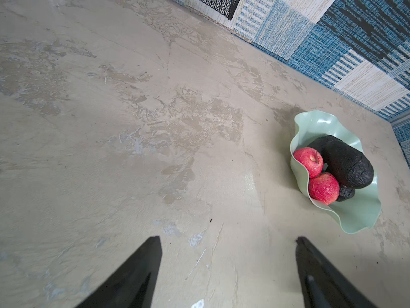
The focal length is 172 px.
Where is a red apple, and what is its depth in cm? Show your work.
Position in the image: (308, 162)
Edges: (303, 165), (319, 153)
Size in the image = sqrt((319 - 303)^2 + (165 - 153)^2) = 20 px
Physical size: about 3.9 cm
Distance from the camera = focal length * physical size / size in the image = 172 * 3.9 / 20 = 33.5 cm
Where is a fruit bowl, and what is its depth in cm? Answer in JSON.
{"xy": [357, 213], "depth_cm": 32.9}
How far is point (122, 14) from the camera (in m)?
0.331
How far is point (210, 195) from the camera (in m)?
0.265
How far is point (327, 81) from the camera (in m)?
0.608
